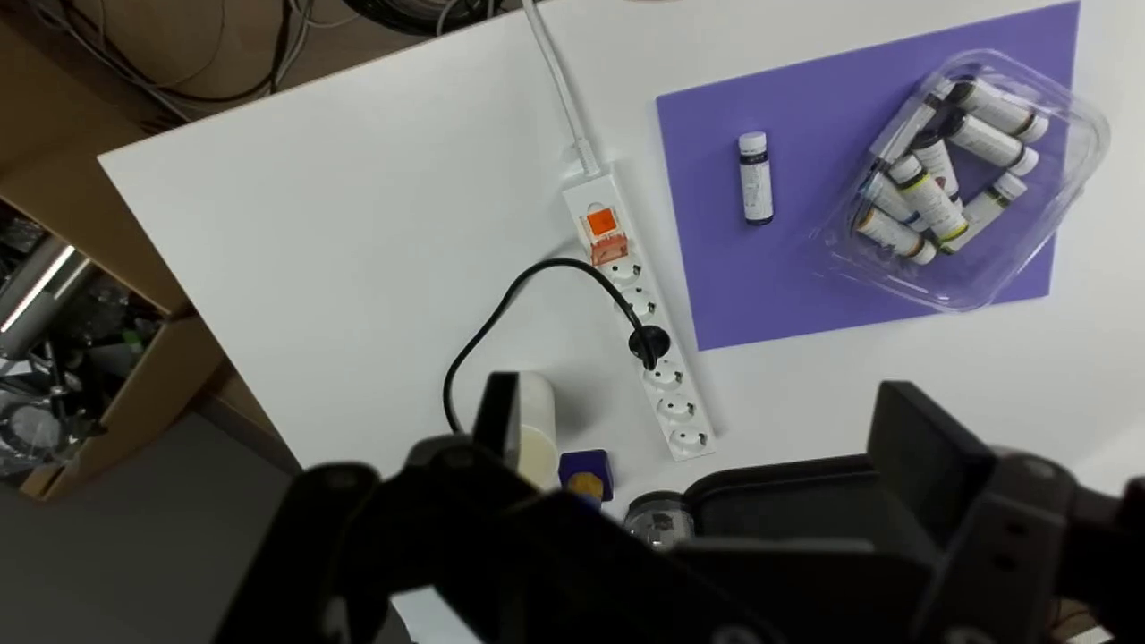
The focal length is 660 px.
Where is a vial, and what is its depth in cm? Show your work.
Position in the image: (753, 141)
Opposite edges: (751, 133), (760, 224)
Apparent size = sqrt((760 - 751)**2 + (224 - 133)**2) = 91 px
Real size ~ 7.9 cm
Distance = focal length * real size / apparent size = 660 * 7.9 / 91 = 57.3 cm
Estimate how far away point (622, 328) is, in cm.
62.9
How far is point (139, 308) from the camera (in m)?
1.22
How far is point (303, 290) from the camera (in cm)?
66.8
